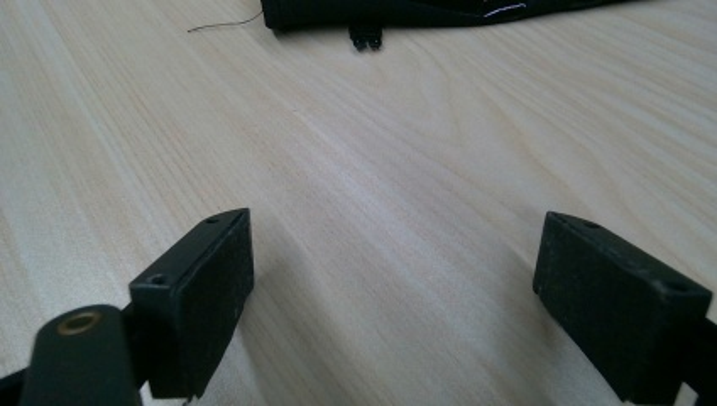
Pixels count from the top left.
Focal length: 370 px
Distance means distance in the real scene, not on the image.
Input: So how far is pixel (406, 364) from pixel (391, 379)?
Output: about 5mm
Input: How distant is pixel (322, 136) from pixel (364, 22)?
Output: about 58mm
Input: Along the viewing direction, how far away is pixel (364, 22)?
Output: about 152mm
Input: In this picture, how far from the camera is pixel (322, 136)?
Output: about 130mm
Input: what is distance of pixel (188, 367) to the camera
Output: about 61mm
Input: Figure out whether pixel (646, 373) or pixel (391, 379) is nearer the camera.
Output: pixel (646, 373)
